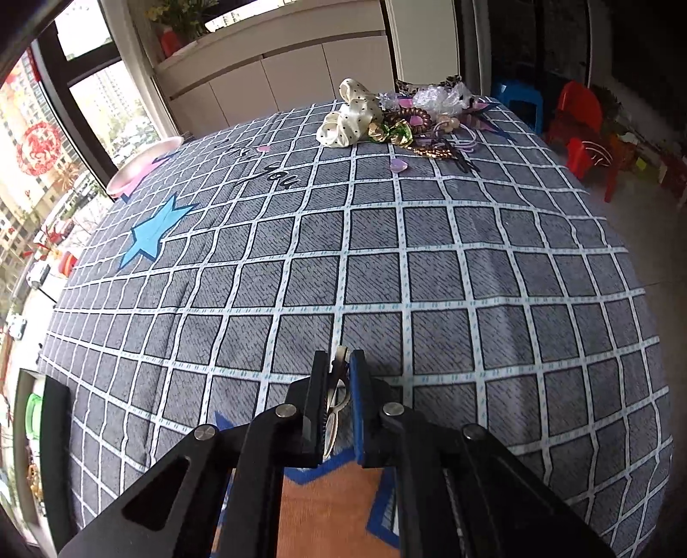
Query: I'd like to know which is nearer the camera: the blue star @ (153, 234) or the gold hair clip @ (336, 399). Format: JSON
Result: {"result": "gold hair clip"}
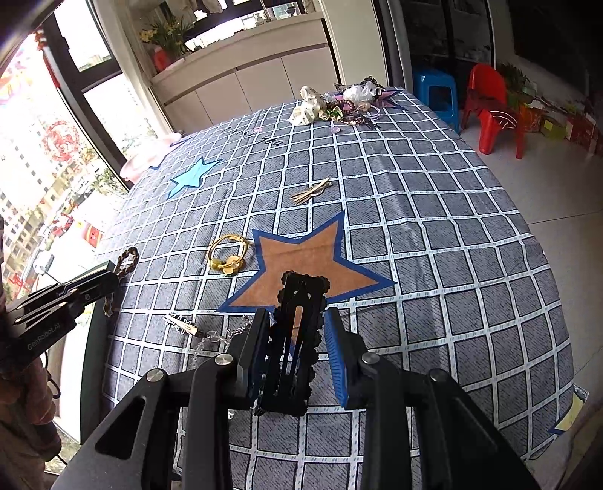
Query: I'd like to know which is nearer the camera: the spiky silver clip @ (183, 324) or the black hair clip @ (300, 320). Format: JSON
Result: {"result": "black hair clip"}
